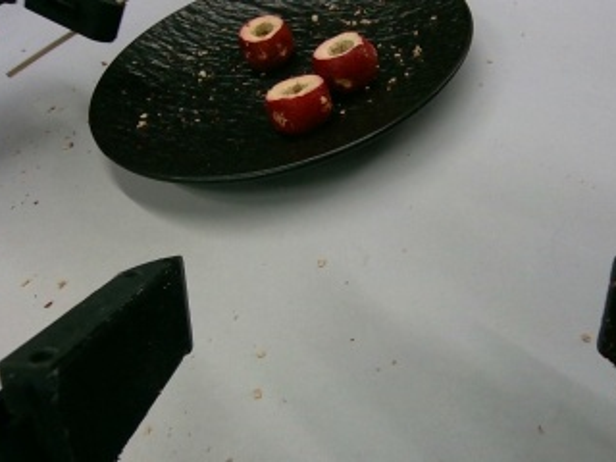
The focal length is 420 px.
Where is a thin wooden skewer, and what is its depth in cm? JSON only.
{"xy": [56, 43], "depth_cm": 34.7}
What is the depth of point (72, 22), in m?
0.22
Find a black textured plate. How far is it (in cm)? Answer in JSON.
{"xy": [178, 120], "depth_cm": 21.8}
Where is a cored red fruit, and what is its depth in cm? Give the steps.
Pixel: (297, 99)
Edge pixels: (267, 113), (329, 97)
Apparent span = sqrt((329 - 267)**2 + (113 - 97)**2) = 64 px
Real span ~ 2.8 cm
Distance from the camera = focal length * real span / apparent span = 420 * 2.8 / 64 = 18.4 cm
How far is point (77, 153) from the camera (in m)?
0.24
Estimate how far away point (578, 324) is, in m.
0.13
